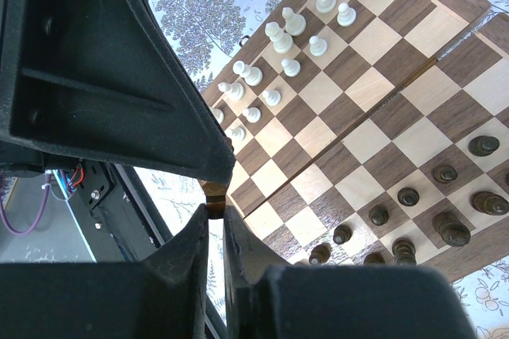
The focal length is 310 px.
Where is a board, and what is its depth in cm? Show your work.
Location: (454, 106)
Edges: (373, 114), (493, 260)
Size in pixels = sqrt((493 - 373)^2 + (260 - 114)^2) = 189 px
Physical size ≈ 14.2 cm
Distance = focal length * physical size / size in pixels = 310 * 14.2 / 189 = 23.3 cm
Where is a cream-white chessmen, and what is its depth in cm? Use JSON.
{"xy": [250, 73], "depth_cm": 31.4}
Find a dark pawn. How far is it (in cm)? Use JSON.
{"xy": [483, 145], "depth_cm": 21.0}
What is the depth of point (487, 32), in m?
0.226
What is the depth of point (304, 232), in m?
0.296
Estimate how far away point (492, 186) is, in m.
0.226
